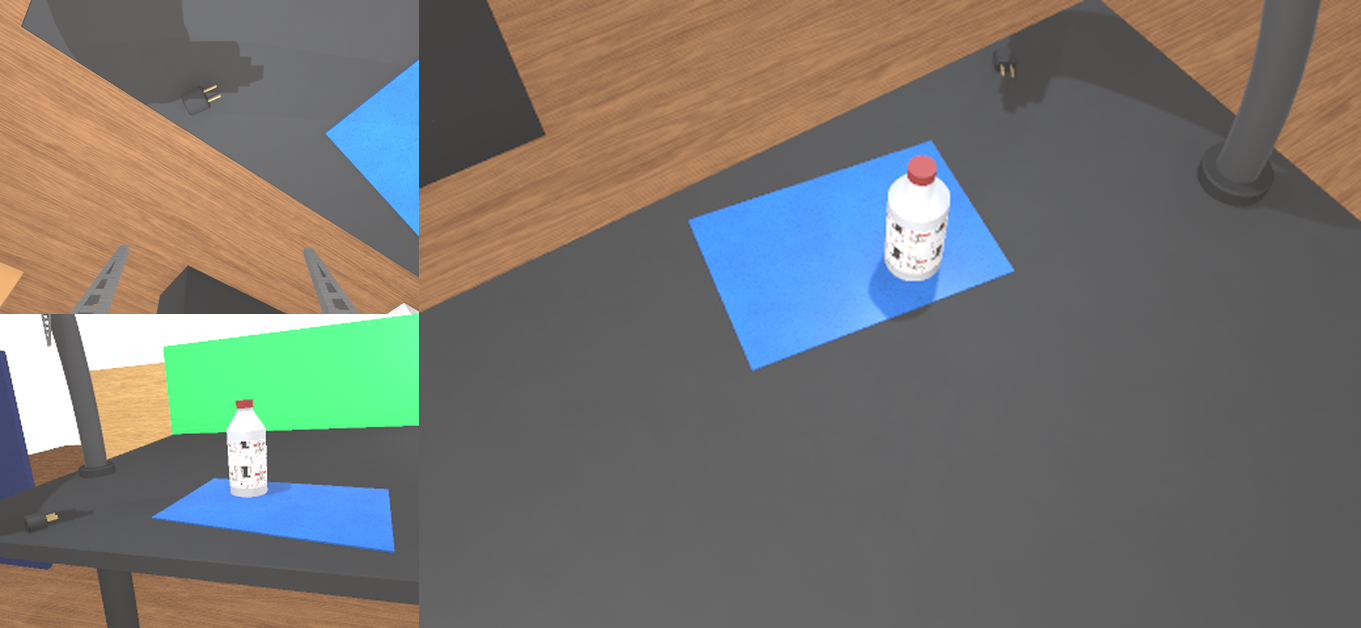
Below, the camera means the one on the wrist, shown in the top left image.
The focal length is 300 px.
Question: Give me the depth of the surface at (334,185).
Answer: 43.8 cm

Question: Taking depth into account, what's the distance between the surface at (334,185) and the charger at (197,100)?
Answer: 24.1 cm

Question: How far is the surface at (289,259) located from the surface at (43,82)?
Answer: 125.2 cm

Question: So how far away from us is the surface at (377,206) in this picture?
Answer: 45.6 cm

Question: please estimate depth for the charger at (197,100)
Answer: 35.7 cm

Question: Need depth of the surface at (299,50) from the camera.
Answer: 35.0 cm

